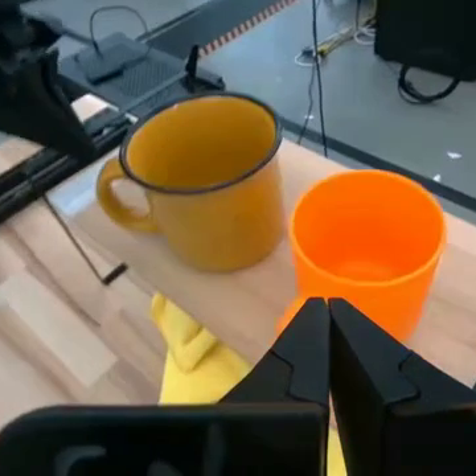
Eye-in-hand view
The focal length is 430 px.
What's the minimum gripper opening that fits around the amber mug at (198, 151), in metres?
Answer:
0.136 m
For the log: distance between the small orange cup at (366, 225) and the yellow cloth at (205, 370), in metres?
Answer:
0.226 m
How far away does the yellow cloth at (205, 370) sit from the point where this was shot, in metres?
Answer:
0.413 m
